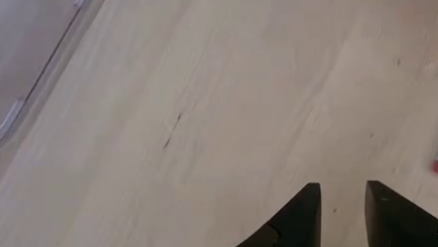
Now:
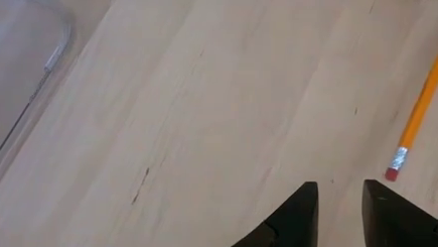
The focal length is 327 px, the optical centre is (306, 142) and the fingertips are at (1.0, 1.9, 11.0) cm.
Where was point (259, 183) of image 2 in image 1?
[292, 137]
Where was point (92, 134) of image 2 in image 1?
[123, 76]
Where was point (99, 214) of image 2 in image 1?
[131, 157]
